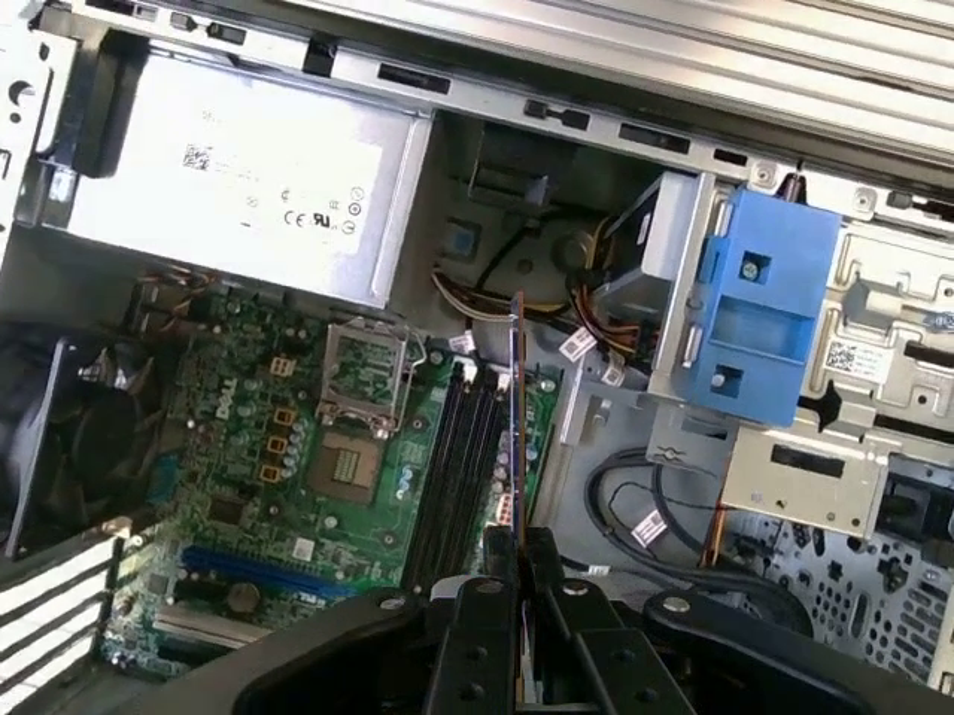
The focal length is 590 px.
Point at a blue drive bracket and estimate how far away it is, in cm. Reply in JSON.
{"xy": [763, 271], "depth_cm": 21.8}
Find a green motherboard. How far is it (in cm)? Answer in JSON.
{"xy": [283, 495], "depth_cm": 37.1}
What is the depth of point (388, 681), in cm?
10.3
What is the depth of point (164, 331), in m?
0.321
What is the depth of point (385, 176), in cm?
22.8
